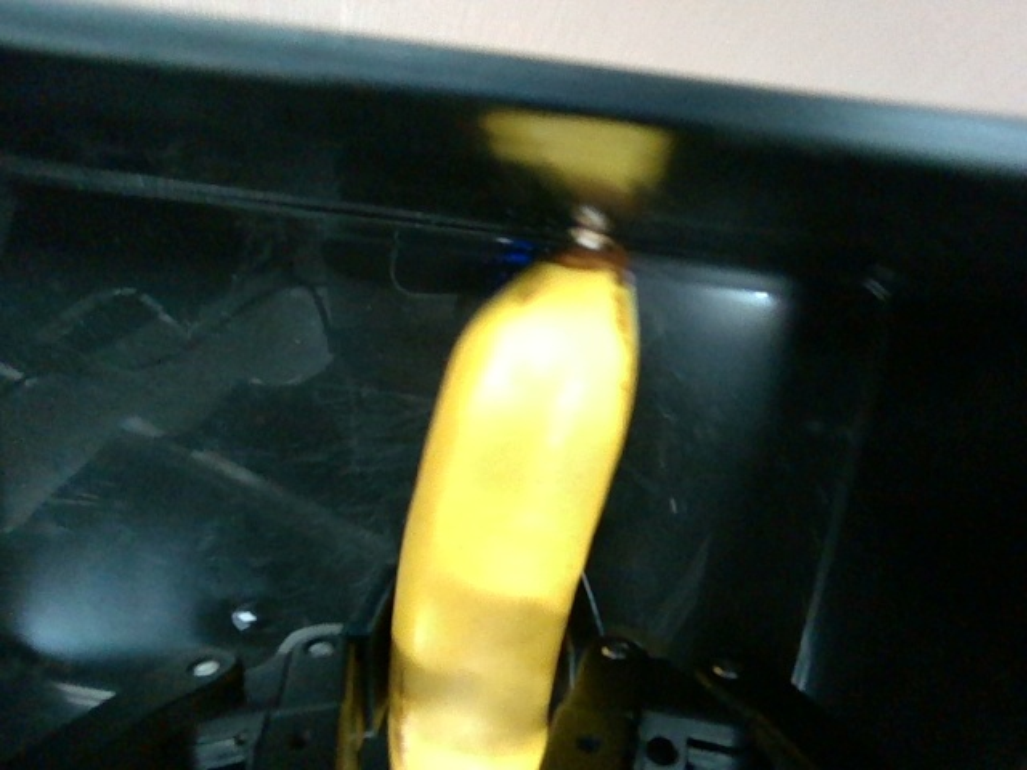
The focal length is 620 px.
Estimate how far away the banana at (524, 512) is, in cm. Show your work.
True size ≈ 3.7 cm
Opposite edges: (416, 484), (593, 530)
Apparent size = √((593 - 416)² + (530 - 484)²) = 183 px
Distance from the camera = focal length · true size / apparent size = 620 · 3.7 / 183 = 12.5 cm
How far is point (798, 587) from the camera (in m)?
0.173
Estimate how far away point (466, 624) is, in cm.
12.3
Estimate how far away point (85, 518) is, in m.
0.175
